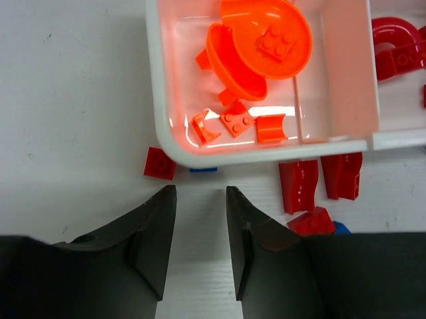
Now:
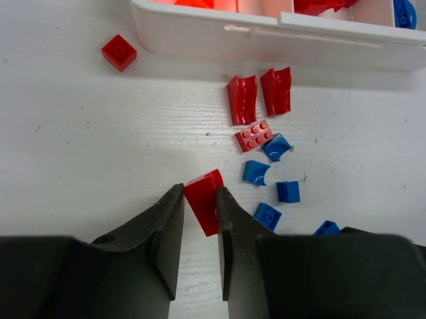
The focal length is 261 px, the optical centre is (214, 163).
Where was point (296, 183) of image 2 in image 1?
hidden
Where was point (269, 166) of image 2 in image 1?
hidden
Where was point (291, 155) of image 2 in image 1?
hidden
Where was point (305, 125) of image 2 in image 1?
[375, 205]
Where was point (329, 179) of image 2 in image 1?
hidden
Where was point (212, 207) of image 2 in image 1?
moved
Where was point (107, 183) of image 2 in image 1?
hidden
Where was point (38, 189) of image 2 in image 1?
hidden
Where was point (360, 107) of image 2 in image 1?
out of view
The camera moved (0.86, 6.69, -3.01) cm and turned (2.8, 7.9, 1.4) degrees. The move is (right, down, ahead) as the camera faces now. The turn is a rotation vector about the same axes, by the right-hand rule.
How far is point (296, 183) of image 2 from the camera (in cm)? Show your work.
In image 1: hidden, so can't triangulate
Depth by eye ≈ 19.3 cm
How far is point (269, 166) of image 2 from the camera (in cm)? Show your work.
In image 1: hidden, so can't triangulate
Depth by eye ≈ 19.5 cm
